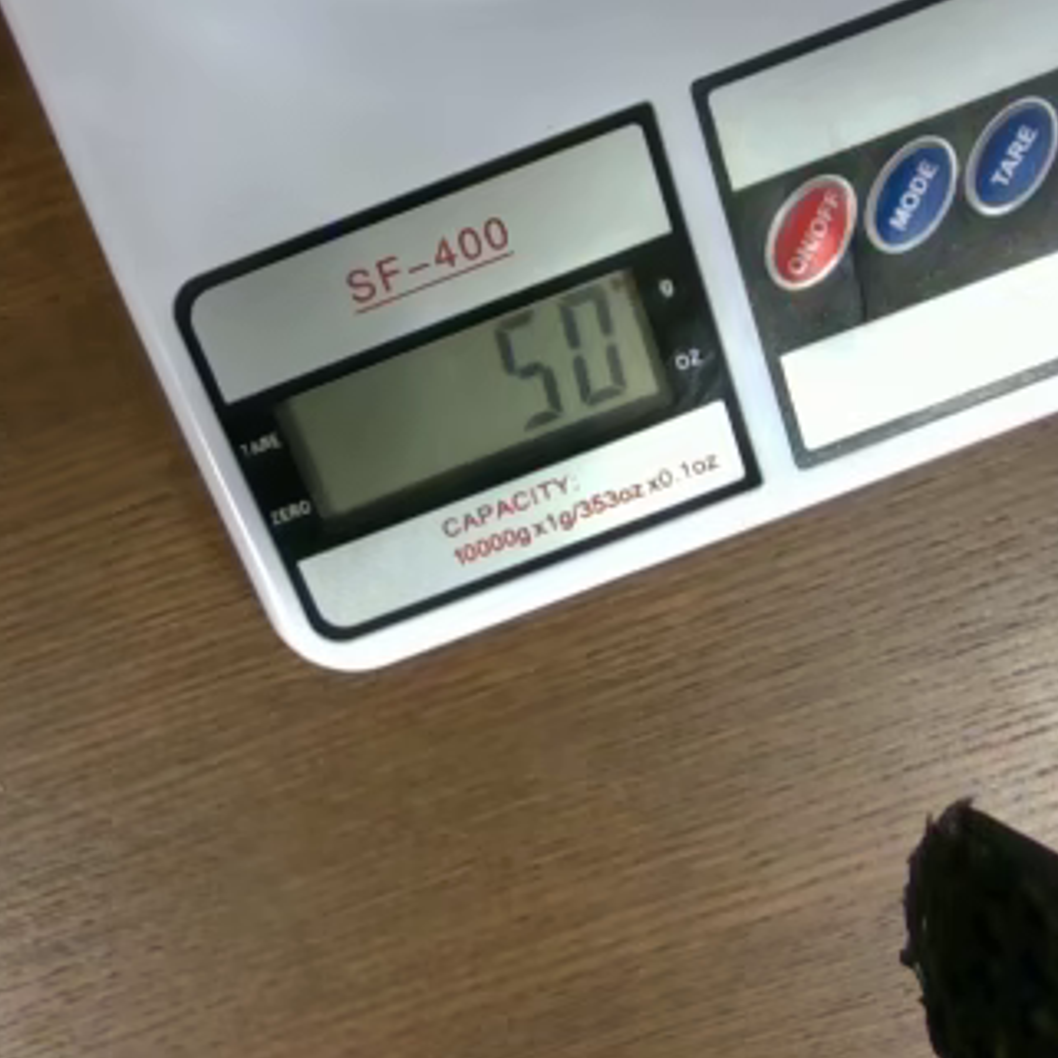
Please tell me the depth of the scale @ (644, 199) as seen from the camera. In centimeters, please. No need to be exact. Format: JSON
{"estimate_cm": 14}
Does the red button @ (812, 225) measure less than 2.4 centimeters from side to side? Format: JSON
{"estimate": true}
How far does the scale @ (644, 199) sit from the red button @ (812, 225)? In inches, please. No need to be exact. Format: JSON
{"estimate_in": 1}
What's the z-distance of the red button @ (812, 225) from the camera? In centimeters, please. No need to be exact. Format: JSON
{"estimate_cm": 15}
